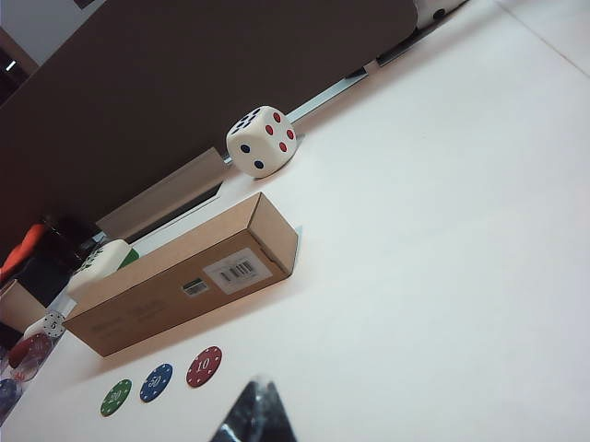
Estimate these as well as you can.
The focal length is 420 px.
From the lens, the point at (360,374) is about 26.9 centimetres away.
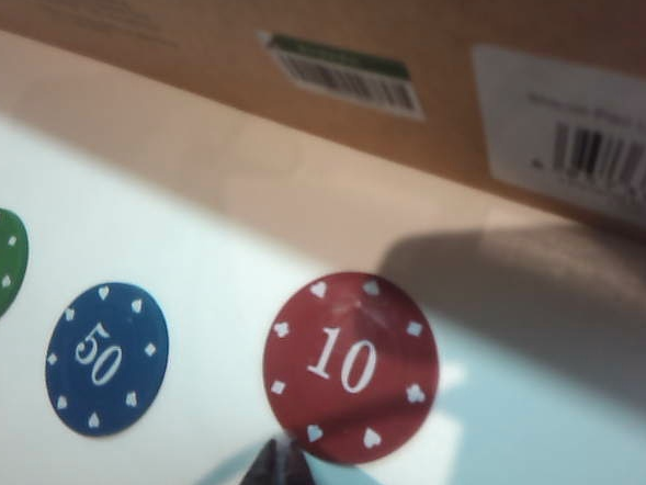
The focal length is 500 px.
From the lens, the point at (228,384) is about 11.6 centimetres away.
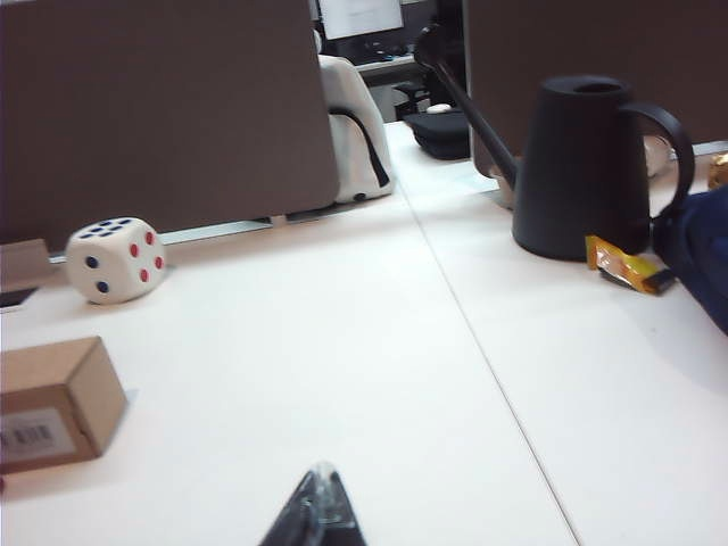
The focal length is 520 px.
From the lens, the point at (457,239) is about 65.1 centimetres away.
